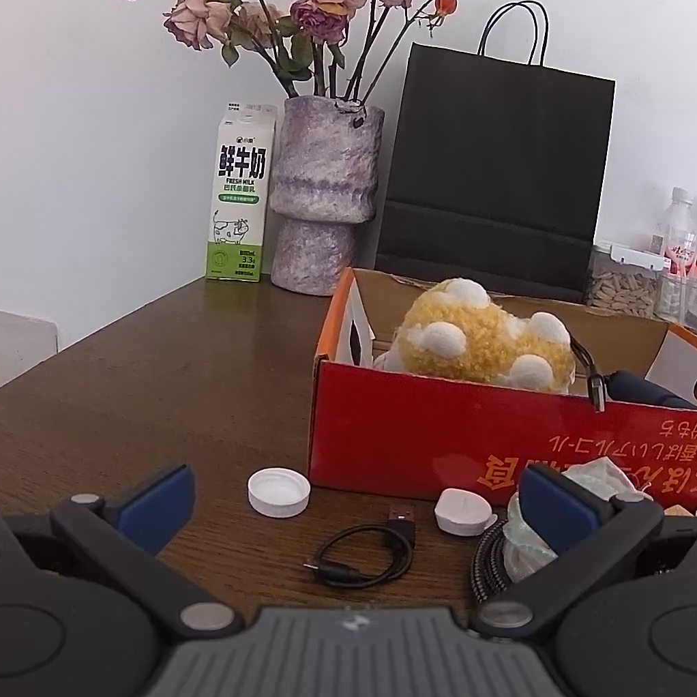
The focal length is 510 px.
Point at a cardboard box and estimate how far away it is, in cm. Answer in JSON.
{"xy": [382, 432], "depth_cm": 23.9}
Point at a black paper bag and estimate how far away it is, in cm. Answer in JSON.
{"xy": [496, 176], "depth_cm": 55.2}
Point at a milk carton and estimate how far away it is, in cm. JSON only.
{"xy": [246, 133], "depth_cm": 58.9}
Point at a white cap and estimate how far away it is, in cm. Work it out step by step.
Position in the image: (277, 493)
Edge pixels: (248, 492), (309, 492)
Size in the image = 309 - 248 = 61 px
Physical size ≈ 2.9 cm
Distance from the camera = focal length * physical size / size in the image = 510 * 2.9 / 61 = 24.2 cm
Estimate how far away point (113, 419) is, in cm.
28.7
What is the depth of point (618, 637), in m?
0.050
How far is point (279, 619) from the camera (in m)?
0.058
